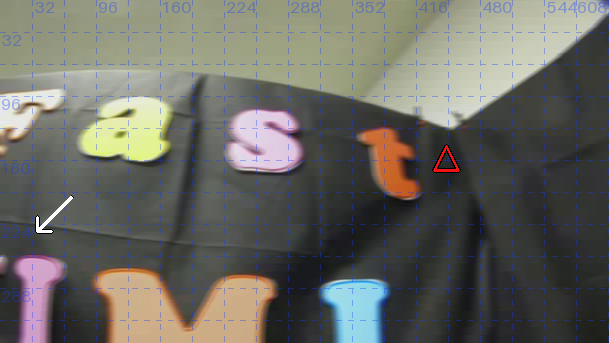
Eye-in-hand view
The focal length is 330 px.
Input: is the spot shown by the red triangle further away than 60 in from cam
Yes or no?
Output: No.
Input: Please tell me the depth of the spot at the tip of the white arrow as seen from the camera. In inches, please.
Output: 19.6 in.
